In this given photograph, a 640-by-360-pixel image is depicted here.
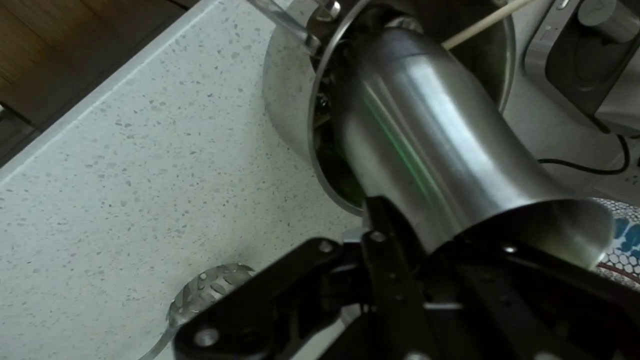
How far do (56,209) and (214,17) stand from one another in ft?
0.581

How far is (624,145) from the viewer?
1.808ft

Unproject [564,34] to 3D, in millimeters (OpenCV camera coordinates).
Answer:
(253, -155, 385)

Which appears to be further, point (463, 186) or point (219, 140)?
point (219, 140)

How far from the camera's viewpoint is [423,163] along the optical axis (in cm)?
13.6

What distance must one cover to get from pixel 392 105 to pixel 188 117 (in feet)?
0.607

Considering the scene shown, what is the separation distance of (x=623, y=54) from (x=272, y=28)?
0.453 metres

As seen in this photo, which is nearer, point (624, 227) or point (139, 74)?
point (139, 74)

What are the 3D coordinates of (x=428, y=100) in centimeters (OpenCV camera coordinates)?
(4.2, -3.2, 14.4)

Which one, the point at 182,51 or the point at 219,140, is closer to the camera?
the point at 182,51

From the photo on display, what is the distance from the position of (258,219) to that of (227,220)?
3.1cm

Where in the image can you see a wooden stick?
(485, 25)

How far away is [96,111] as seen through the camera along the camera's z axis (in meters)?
0.248

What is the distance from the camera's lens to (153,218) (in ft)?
0.988

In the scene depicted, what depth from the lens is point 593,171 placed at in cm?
61.1

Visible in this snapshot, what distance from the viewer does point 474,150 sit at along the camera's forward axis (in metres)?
0.131

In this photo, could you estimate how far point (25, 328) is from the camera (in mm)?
289

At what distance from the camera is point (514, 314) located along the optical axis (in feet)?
0.271
